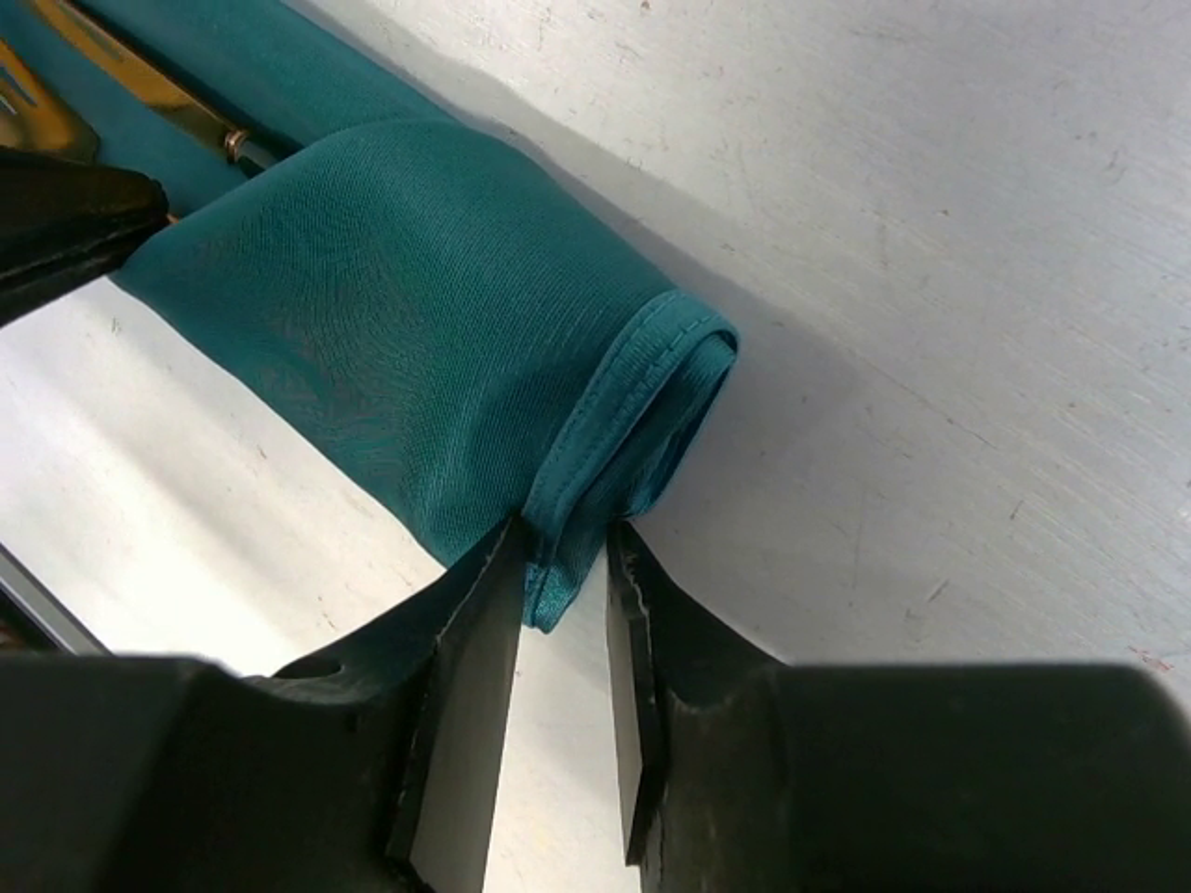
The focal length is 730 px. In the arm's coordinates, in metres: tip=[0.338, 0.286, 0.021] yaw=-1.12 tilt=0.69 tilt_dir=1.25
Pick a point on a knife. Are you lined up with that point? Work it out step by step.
Knife: at (101, 47)
Going straight down, the gripper lands at: (565, 538)
Gap right in the image ~ -0.109 m
Gap up in the image ~ 0.092 m
Image right, in the arm's axes = (cos(yaw), sin(yaw)) = (cos(-1.12), sin(-1.12)) = (0.436, -0.900)
Image up, in the arm's axes = (-sin(yaw), cos(yaw)) = (0.900, 0.436)
Move = gap right * image right + gap up * image up = -0.109 * (0.436, -0.900) + 0.092 * (0.900, 0.436) = (0.035, 0.138) m
Target = tip + move = (0.338, 0.286) + (0.035, 0.138) = (0.373, 0.424) m
Distance to move = sqrt(0.035**2 + 0.138**2) = 0.142 m
Lined up (within 0.02 m)? 0.142 >= 0.02, so no
